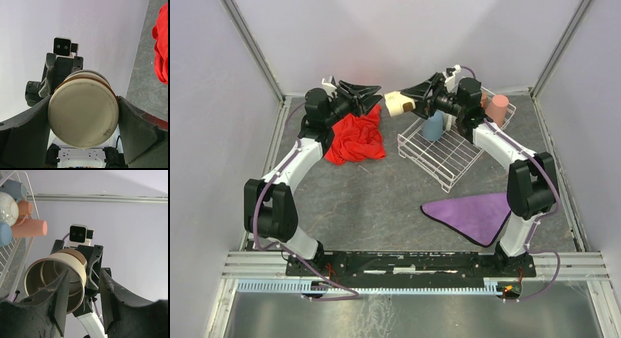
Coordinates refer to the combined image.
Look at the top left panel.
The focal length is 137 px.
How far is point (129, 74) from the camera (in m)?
0.728
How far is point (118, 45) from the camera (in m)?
0.723
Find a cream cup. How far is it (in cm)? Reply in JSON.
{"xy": [83, 112], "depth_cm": 12.0}
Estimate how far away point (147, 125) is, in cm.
7.3
